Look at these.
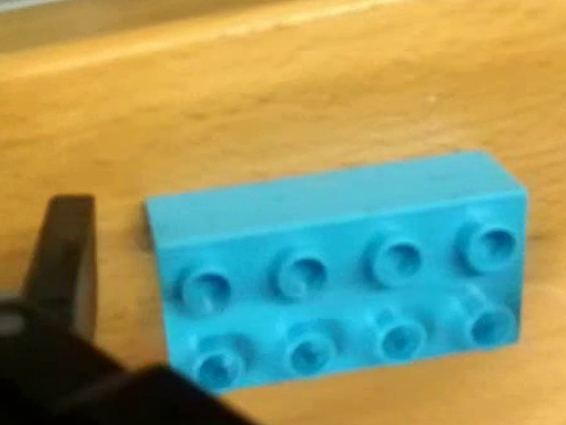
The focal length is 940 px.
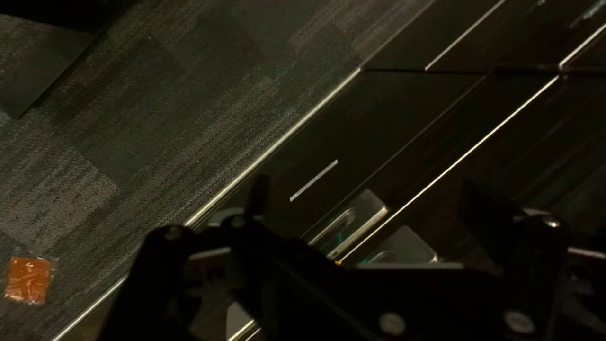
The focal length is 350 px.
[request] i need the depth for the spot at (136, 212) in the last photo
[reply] 1072 mm
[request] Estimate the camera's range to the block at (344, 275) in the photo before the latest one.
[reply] 162 mm
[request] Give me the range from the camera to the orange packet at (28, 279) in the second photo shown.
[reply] 1069 mm
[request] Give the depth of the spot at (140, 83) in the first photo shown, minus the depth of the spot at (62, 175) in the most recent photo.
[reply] -840 mm
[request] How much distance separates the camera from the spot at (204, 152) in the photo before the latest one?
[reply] 168 mm
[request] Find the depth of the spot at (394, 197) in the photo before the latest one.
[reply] 164 mm
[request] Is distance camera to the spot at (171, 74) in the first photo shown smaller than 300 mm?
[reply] yes
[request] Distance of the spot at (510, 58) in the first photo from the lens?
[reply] 173 mm
